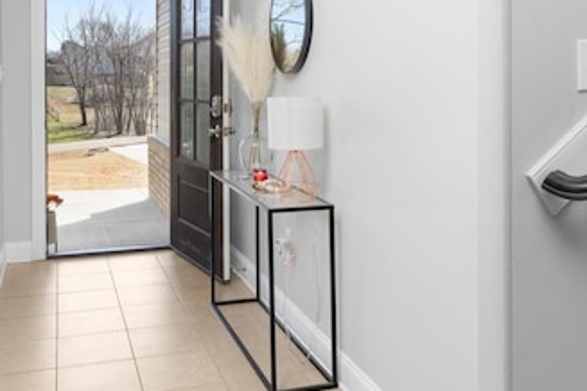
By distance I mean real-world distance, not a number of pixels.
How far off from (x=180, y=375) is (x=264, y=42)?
1.65 meters

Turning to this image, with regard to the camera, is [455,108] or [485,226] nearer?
[485,226]

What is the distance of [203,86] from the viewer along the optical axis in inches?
195

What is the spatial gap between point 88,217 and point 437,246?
17.7 ft

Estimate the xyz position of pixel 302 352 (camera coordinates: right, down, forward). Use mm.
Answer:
(44, 709, 3550)

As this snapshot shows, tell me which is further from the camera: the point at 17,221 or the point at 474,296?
the point at 17,221

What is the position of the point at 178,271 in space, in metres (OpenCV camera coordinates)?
(-0.74, 0.49, 5.08)

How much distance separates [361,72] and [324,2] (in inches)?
21.3

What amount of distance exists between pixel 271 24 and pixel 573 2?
2493mm

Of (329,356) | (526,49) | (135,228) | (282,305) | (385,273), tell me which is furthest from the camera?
(135,228)

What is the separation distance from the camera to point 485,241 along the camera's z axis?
1.69 m

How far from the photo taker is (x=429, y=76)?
2.33 metres

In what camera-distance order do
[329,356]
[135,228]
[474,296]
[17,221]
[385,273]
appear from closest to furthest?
[474,296], [385,273], [329,356], [17,221], [135,228]

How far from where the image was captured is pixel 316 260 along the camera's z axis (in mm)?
3472

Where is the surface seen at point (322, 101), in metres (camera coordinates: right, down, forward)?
(0.13, -0.41, 3.28)

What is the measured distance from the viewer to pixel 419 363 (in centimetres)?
250

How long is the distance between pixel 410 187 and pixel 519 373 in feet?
3.00

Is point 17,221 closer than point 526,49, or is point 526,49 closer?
point 526,49

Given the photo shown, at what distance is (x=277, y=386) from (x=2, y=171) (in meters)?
2.99

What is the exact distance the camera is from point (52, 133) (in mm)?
8500

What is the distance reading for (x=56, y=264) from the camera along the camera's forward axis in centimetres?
535

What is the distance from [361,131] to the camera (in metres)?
2.92

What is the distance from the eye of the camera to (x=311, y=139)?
3.13 meters
